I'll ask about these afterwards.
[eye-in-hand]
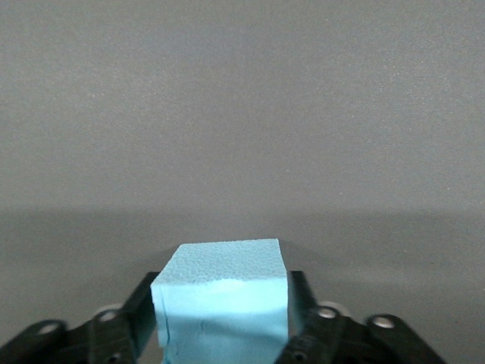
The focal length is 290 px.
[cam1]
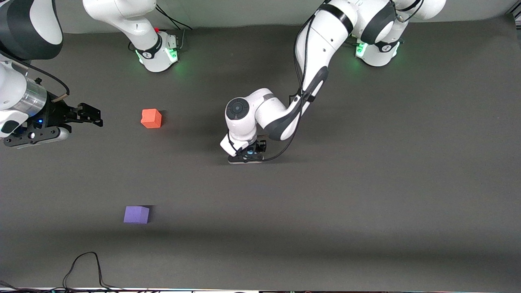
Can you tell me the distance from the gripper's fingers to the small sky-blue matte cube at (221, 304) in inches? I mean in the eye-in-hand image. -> 1.5
